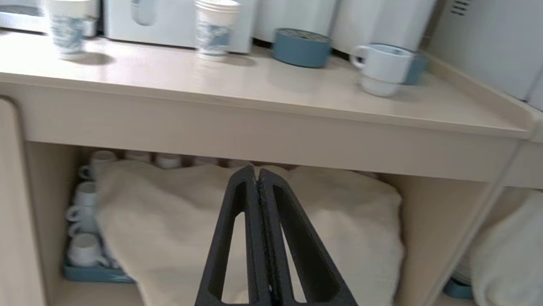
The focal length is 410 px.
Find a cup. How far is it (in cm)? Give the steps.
Location: (217, 9)
Edge pixels: (196, 28), (231, 28)
Apparent size = 231 - 196 = 35 px
Actual size: about 6.3 cm
Distance from the camera = focal length * actual size / apparent size = 410 * 6.3 / 35 = 73.8 cm
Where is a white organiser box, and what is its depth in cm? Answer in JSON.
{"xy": [170, 32], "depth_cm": 77.9}
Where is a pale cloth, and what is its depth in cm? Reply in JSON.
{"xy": [159, 204], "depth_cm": 88.5}
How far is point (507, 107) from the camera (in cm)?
71.5
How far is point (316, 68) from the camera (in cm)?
81.7
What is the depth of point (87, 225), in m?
0.923
